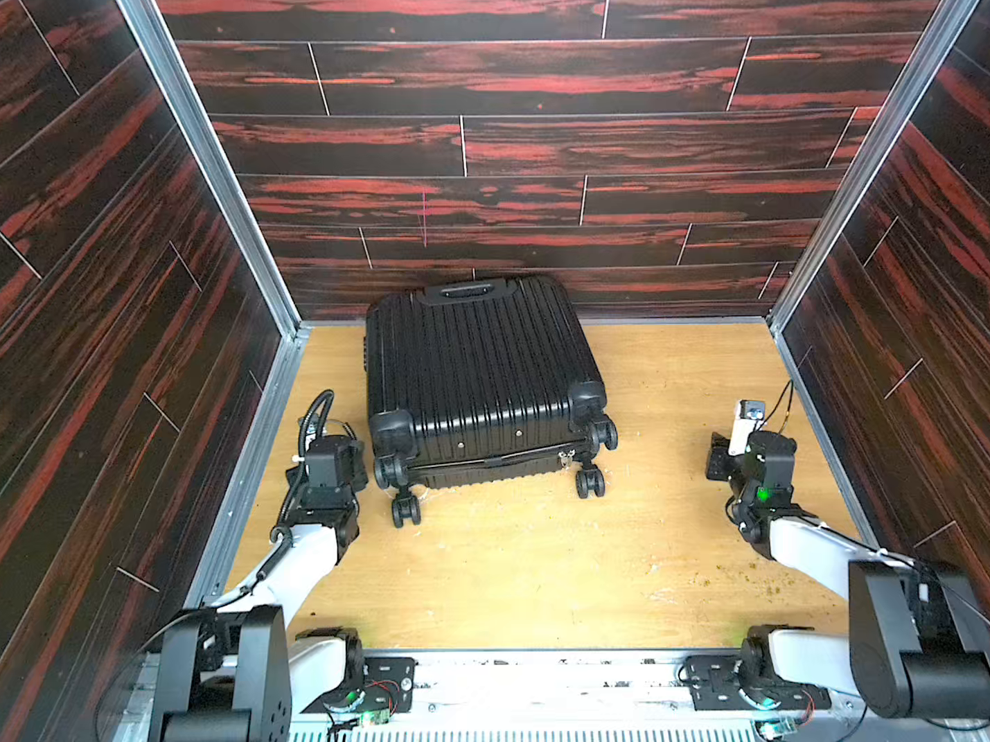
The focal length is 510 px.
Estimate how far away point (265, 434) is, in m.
1.06
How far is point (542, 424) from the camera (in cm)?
81.7
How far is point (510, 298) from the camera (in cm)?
97.2
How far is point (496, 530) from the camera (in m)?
0.91
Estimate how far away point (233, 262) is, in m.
1.02
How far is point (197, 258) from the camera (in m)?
0.91
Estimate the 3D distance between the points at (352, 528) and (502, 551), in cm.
30.1
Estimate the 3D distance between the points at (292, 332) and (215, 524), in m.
0.48
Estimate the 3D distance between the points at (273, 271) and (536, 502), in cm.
76.9
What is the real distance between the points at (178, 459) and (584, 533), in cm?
70.2
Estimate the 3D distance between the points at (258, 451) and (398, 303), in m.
0.43
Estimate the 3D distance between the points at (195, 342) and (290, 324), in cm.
34.9
